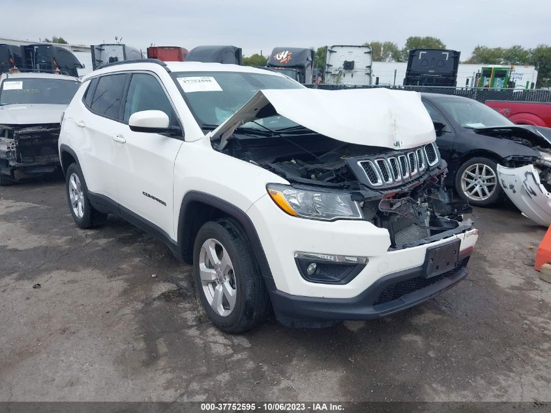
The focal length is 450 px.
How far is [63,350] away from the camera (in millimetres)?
3051

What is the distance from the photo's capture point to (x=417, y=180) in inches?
122

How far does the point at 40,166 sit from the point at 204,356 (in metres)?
6.04

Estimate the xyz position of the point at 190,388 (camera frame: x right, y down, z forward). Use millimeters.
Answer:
(-504, 1082, 2662)

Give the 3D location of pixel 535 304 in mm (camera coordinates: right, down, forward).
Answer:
(2189, 823, 3764)

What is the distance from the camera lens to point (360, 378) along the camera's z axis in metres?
2.78

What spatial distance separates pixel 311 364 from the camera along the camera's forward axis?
2902 mm

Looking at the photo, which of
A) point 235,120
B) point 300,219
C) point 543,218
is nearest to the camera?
point 300,219

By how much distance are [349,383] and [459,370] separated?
0.74m

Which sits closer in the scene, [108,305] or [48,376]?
[48,376]

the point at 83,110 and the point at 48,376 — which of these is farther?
the point at 83,110

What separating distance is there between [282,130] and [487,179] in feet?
13.6

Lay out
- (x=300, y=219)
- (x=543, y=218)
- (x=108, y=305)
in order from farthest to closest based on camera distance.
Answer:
(x=543, y=218)
(x=108, y=305)
(x=300, y=219)

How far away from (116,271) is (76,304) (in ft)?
2.18

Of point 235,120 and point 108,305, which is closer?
point 235,120

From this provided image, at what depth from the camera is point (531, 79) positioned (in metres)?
31.5

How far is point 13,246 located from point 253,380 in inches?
144

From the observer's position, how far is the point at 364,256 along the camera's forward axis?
8.38 ft

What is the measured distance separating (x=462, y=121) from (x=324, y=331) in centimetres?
492

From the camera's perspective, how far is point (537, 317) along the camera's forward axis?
355 centimetres

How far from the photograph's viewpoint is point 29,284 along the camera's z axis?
4062mm

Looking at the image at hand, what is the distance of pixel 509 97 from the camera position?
13688mm

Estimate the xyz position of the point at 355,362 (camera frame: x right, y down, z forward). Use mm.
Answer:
(522, 1023, 2936)
